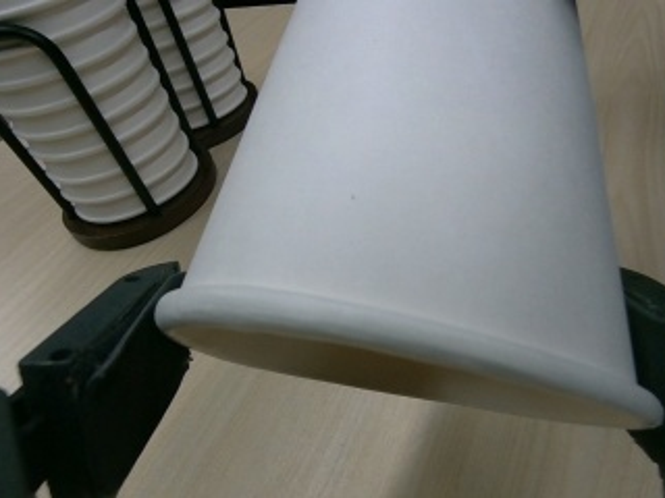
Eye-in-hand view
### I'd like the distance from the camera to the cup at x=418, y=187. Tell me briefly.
The cup at x=418, y=187 is at a depth of 5.7 centimetres.

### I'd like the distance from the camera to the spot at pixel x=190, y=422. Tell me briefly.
The spot at pixel x=190, y=422 is at a depth of 18.9 centimetres.

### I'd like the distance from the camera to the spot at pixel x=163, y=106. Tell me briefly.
The spot at pixel x=163, y=106 is at a depth of 26.1 centimetres.

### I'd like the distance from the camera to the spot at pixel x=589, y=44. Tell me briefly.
The spot at pixel x=589, y=44 is at a depth of 33.5 centimetres.

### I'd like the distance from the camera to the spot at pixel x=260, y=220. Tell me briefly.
The spot at pixel x=260, y=220 is at a depth of 6.1 centimetres.

